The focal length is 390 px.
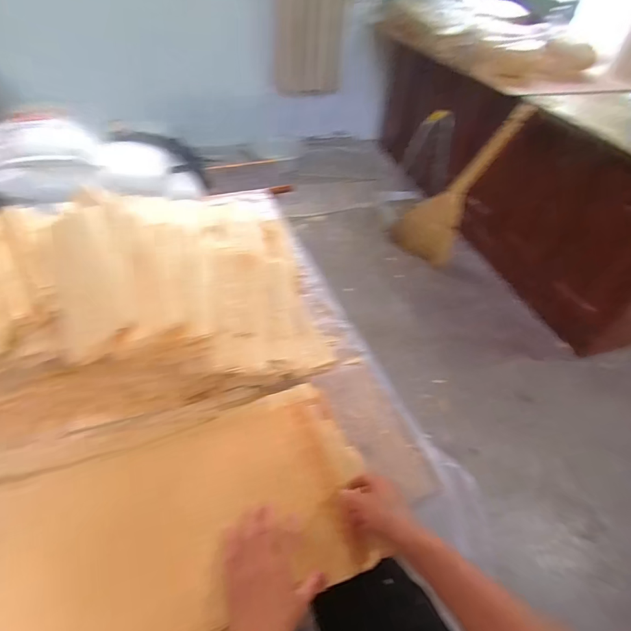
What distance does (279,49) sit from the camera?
227.6cm

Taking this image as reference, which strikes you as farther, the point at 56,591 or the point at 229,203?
the point at 229,203

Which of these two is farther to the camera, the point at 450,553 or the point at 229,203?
the point at 229,203

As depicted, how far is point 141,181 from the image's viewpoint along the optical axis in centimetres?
187.3

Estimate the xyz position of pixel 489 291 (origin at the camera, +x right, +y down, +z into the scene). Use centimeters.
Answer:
(79.0, -10.8, 177.3)

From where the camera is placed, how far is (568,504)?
3.505 feet

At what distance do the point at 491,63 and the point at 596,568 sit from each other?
1.83 m

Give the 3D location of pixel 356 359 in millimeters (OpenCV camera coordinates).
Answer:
(84, 90, 803)

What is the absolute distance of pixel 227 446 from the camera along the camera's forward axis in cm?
64.2

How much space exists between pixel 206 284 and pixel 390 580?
0.55 meters

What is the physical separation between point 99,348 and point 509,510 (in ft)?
3.88

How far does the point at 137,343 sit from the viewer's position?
55.8 centimetres

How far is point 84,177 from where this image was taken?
5.817 feet

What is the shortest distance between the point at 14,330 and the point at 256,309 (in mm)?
371

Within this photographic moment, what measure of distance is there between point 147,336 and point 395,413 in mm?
455

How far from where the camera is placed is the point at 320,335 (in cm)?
82.9

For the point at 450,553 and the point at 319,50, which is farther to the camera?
the point at 319,50

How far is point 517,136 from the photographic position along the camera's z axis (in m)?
1.84

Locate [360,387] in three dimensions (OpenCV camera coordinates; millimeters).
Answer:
(90, 143, 778)

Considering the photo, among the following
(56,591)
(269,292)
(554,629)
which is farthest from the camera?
(269,292)

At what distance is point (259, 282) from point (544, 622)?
25.86 inches

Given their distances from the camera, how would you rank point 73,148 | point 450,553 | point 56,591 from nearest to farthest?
point 450,553 < point 56,591 < point 73,148

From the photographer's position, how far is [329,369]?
0.79 metres
